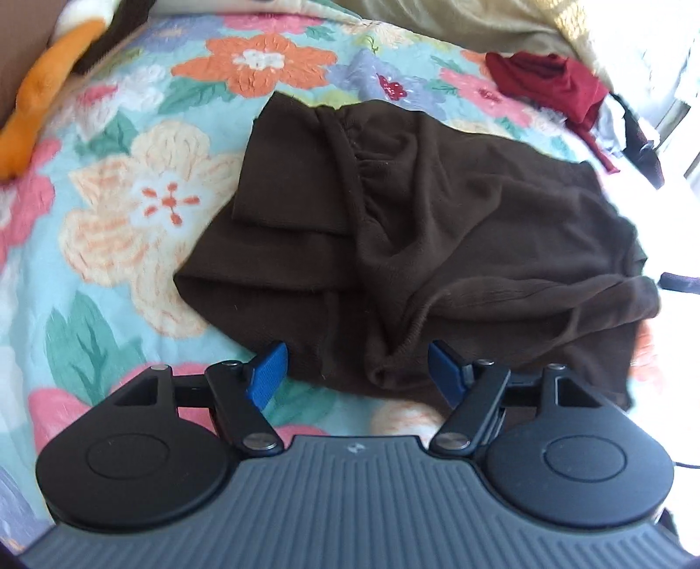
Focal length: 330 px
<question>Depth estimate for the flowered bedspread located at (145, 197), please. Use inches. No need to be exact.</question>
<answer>7 in</answer>
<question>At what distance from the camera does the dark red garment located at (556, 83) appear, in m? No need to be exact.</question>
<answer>0.42 m</answer>
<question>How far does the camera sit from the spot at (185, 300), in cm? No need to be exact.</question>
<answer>16 cm</answer>
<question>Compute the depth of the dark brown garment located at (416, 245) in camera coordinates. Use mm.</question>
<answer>180 mm</answer>
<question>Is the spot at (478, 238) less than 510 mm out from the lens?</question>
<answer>yes</answer>
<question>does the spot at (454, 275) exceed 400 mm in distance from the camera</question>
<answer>no</answer>
